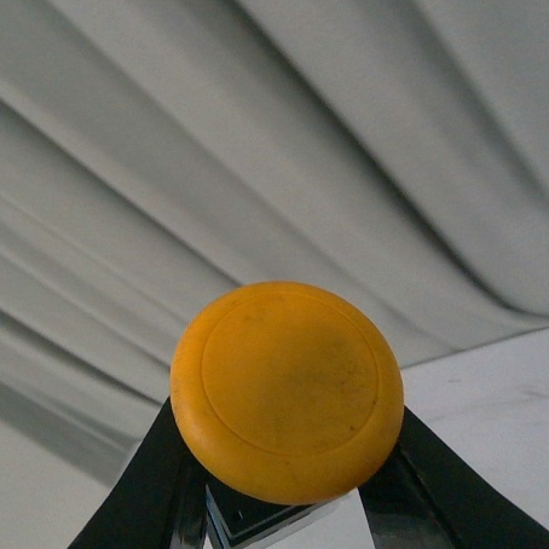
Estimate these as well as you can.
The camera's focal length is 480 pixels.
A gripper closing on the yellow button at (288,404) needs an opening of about 35 mm.
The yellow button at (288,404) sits 69 mm from the camera.
